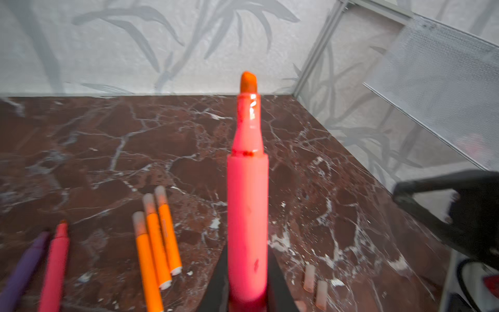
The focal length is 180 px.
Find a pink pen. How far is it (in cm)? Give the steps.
Position in the image: (248, 159)
Edges: (227, 191), (268, 191)
Size in the image = 268 - 227 = 41 px
True size: about 1.4 cm
Distance = focal length * true size / size in the image = 180 * 1.4 / 41 = 6.1 cm
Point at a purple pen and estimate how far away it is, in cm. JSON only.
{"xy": [40, 241], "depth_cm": 21.6}
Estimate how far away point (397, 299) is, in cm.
33.5
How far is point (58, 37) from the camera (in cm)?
34.0
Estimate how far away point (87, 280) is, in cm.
21.3
